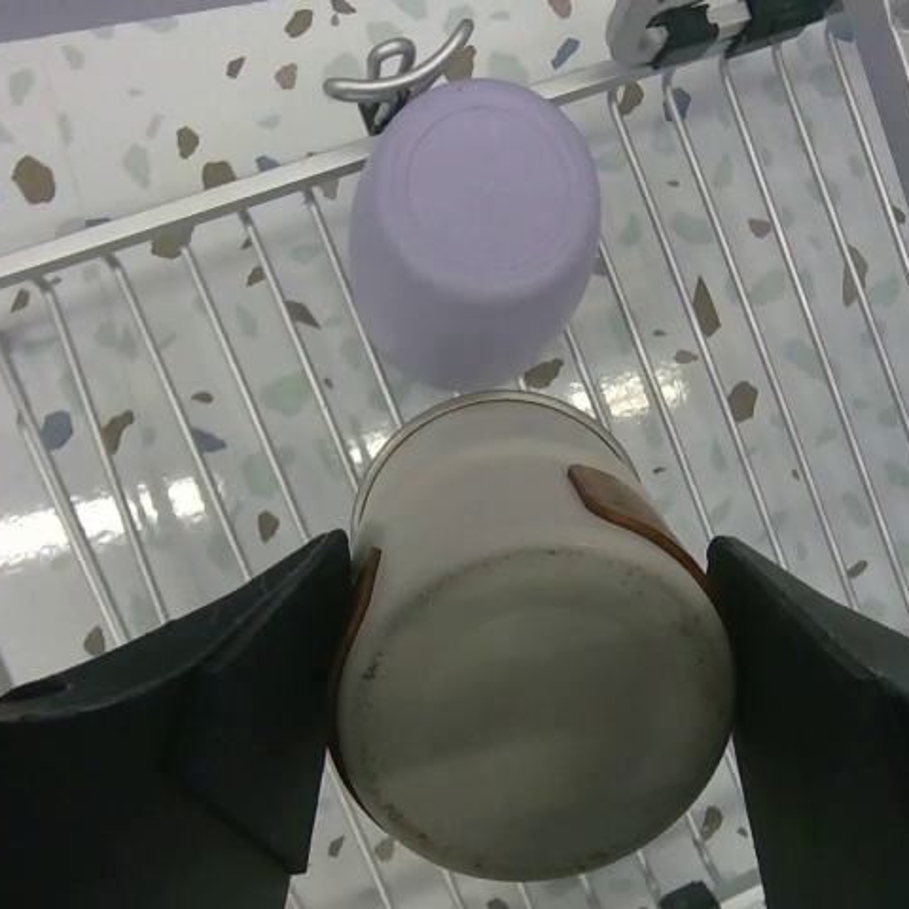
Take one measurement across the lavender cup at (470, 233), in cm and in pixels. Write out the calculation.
Actual size ≈ 6.0 cm
Endpoints: (352, 200), (590, 268)
Size in the image = √((590 − 352)² + (268 − 200)²) = 248 px
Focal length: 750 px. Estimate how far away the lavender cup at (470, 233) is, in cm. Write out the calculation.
Distance = focal length × actual size ÷ size in the image = 750 × 6.0 ÷ 248 = 18.1 cm
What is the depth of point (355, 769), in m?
0.11
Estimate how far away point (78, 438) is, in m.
0.30
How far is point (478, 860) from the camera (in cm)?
11.9
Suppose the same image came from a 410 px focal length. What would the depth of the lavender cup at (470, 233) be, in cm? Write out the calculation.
Distance = focal length × actual size ÷ size in the image = 410 × 6.0 ÷ 248 = 9.9 cm
